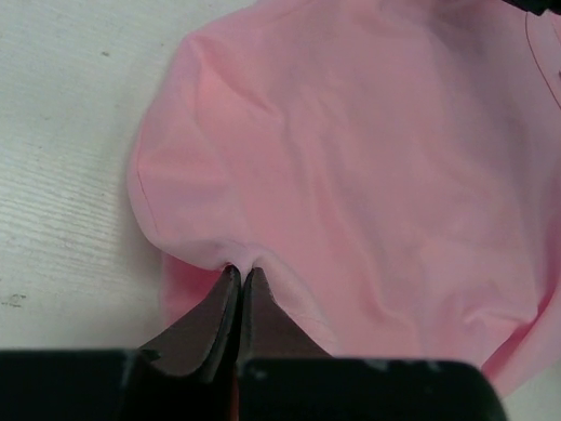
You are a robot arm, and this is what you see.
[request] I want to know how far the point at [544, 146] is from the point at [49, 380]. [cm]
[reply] The actual distance between the point at [544, 146] and the point at [49, 380] is close to 41.7 centimetres.
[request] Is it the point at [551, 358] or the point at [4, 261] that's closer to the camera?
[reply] Of the point at [551, 358] and the point at [4, 261], the one in front from the camera's view is the point at [4, 261].
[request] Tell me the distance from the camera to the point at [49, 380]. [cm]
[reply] The z-distance from the camera to the point at [49, 380] is 3.1 centimetres.
